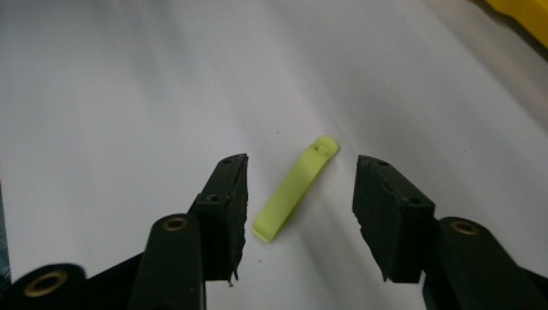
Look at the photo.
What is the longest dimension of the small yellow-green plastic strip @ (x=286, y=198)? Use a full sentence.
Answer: The span of the small yellow-green plastic strip @ (x=286, y=198) along its longest direction is 6.9 centimeters.
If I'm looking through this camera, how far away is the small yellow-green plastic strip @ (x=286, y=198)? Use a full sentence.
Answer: Along the camera's viewing axis, the small yellow-green plastic strip @ (x=286, y=198) is 14.7 centimeters out.
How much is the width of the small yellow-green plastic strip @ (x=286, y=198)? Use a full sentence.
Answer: The width of the small yellow-green plastic strip @ (x=286, y=198) is 1.3 centimeters.
